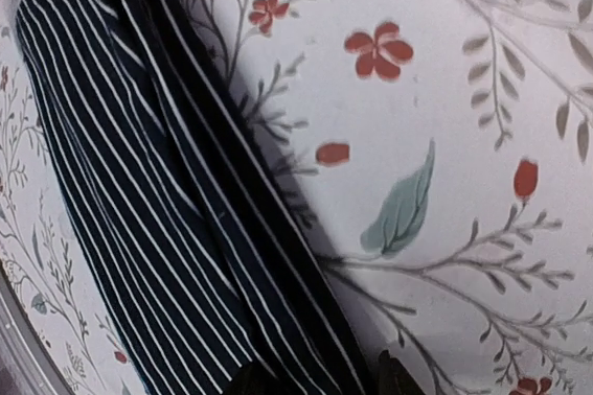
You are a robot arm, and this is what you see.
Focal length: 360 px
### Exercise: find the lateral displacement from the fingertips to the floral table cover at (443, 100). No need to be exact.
Right: 3 cm.

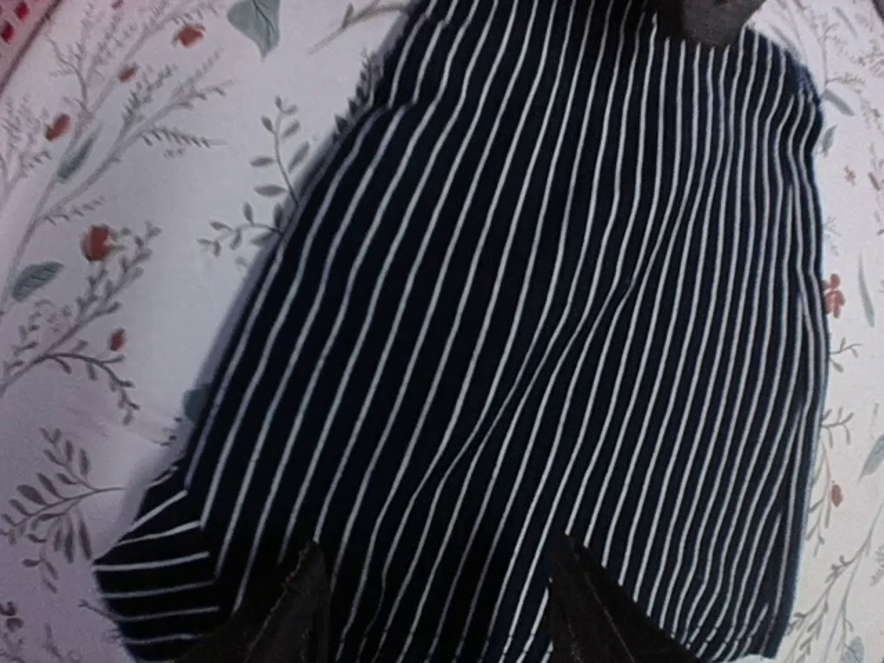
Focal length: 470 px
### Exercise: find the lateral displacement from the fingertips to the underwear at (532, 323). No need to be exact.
Right: 2 cm.

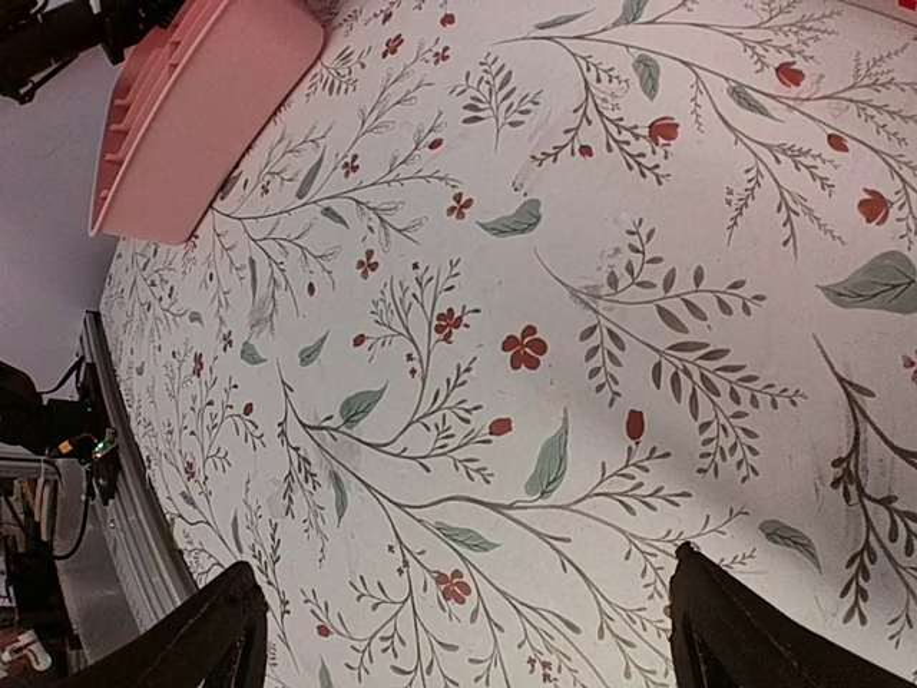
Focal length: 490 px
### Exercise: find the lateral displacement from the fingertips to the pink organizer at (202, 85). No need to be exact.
Left: 17 cm.

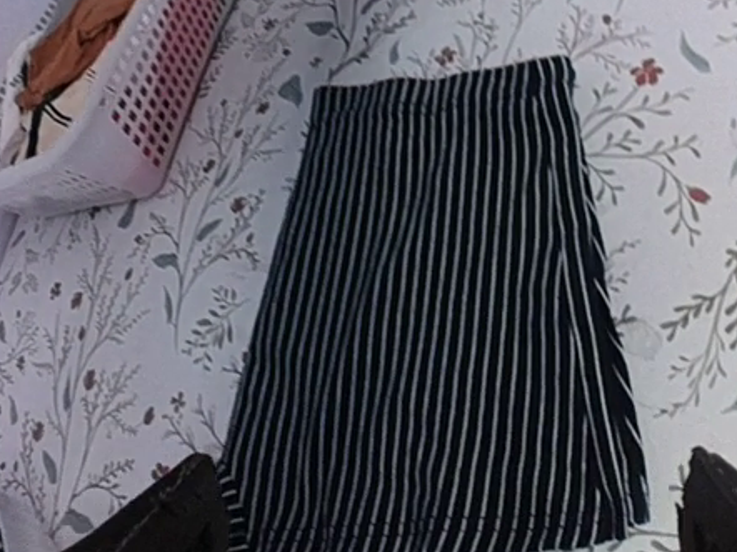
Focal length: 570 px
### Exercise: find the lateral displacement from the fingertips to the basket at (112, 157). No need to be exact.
Left: 22 cm.

